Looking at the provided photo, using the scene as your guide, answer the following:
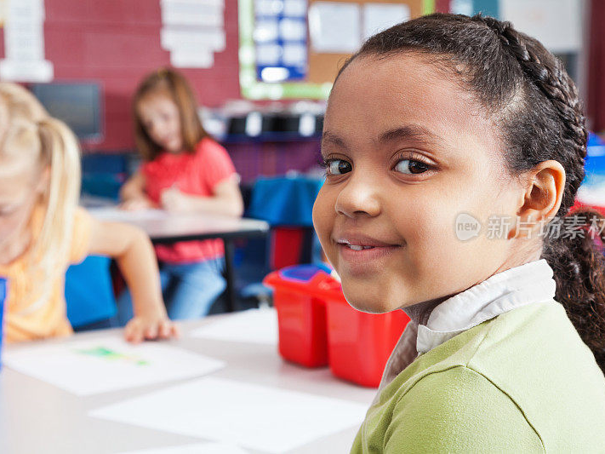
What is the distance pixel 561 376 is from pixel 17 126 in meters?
1.23

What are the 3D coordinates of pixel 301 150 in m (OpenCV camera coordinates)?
(-0.01, -0.64, 5.74)

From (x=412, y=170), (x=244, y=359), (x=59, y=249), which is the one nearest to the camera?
(x=412, y=170)

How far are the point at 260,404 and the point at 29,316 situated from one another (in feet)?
2.54

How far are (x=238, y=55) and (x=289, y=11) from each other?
1.90 feet

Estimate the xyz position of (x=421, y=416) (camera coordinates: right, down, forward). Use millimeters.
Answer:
(82, 130, 473)

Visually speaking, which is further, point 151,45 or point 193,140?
point 151,45

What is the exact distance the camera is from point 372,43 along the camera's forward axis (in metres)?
0.61

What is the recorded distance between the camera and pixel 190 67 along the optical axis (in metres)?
5.35

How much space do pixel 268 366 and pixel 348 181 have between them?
0.55m

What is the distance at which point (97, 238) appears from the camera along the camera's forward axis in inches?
61.9

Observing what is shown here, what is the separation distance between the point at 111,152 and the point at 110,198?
129 centimetres

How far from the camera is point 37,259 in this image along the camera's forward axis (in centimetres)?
145

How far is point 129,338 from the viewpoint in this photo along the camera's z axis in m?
1.21

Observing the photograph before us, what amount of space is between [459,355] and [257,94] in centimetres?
531

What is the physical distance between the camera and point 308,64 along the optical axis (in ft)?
19.1

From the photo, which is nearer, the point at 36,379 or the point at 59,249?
the point at 36,379

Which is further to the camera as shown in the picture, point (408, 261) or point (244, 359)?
point (244, 359)

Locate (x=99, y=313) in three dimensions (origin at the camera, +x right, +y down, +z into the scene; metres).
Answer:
(-0.57, 0.24, 1.94)

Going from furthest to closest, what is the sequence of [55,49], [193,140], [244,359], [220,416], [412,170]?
[55,49] > [193,140] > [244,359] > [220,416] > [412,170]

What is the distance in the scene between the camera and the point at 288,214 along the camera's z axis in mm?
3315

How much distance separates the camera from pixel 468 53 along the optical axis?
1.85ft

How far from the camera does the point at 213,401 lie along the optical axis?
2.99 feet
